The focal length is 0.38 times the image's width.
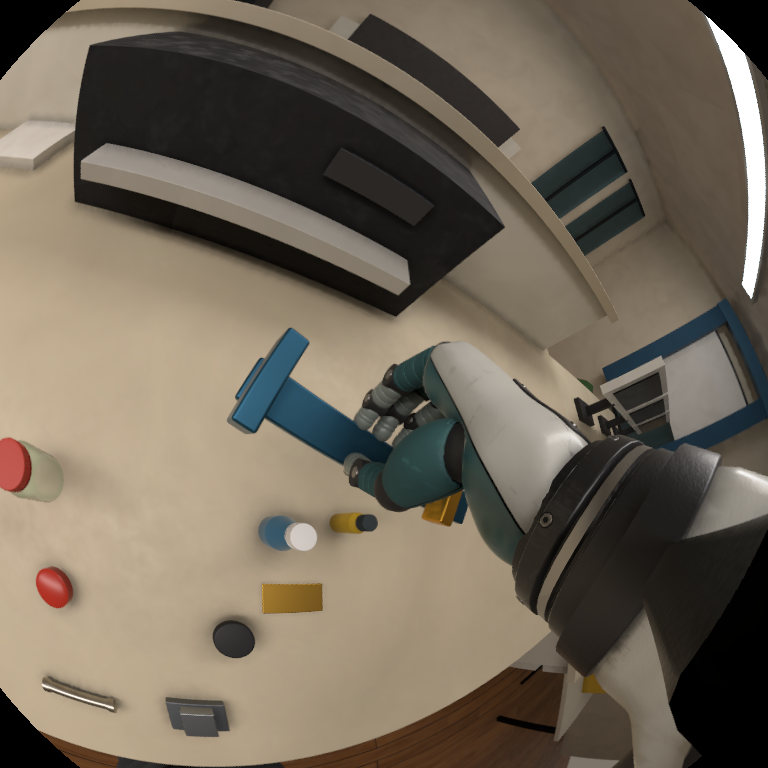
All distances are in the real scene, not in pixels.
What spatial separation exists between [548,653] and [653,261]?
4.88 meters

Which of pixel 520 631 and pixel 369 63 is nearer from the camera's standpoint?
pixel 369 63

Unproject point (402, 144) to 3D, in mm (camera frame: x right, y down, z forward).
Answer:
(30, -389, 369)

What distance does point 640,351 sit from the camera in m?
2.73

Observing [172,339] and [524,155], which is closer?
[172,339]

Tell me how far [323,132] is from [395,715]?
1.06 m

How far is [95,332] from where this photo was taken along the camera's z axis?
0.31 metres

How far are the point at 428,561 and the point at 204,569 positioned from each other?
0.42 meters

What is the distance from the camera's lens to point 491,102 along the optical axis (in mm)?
1810

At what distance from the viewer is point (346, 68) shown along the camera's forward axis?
0.40 metres

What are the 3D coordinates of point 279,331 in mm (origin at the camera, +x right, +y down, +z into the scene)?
(-202, -101, 540)

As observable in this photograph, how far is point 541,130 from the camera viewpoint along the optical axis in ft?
6.68

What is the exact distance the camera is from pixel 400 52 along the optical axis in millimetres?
1411

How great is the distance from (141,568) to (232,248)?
2.019 feet

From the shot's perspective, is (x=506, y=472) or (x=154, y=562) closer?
(x=506, y=472)

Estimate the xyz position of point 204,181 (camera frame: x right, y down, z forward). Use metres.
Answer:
(-0.301, -0.340, 0.348)

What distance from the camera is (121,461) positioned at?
0.29m

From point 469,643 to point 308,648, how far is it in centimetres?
40.8

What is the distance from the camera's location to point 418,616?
45.7cm

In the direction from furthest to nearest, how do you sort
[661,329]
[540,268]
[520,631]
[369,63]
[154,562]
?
[661,329] → [540,268] → [520,631] → [369,63] → [154,562]

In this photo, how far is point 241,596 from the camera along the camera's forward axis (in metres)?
0.32

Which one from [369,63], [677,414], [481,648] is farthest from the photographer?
[677,414]

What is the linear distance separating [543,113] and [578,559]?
378.9cm
